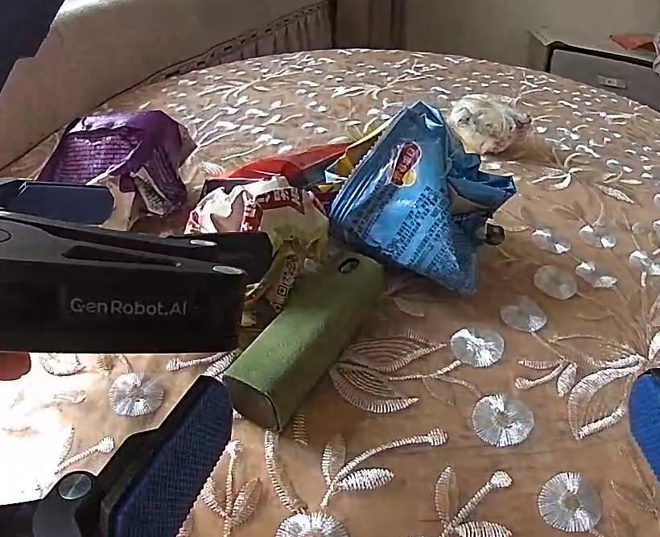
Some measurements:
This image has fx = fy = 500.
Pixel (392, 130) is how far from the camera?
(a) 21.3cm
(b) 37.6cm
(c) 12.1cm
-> (a)
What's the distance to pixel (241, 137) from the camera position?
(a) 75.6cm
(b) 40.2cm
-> (b)
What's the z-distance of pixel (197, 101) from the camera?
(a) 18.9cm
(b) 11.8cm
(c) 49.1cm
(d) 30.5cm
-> (c)
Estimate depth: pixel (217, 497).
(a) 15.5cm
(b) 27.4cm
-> (a)
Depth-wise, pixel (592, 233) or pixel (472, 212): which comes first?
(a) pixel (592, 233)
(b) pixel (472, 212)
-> (b)
